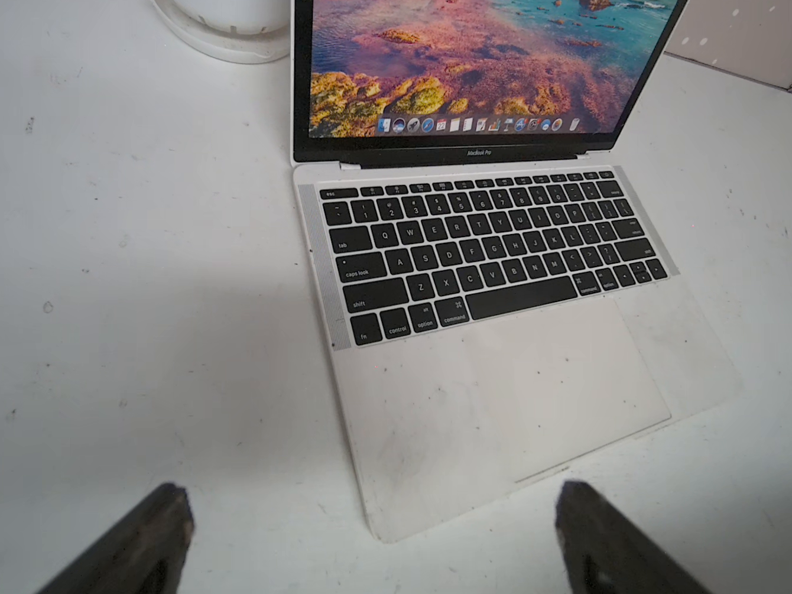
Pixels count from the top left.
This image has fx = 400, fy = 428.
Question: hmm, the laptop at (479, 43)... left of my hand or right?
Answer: right

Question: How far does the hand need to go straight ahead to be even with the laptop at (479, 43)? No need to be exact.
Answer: approximately 23 centimeters

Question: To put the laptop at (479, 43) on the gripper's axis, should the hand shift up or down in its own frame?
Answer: up

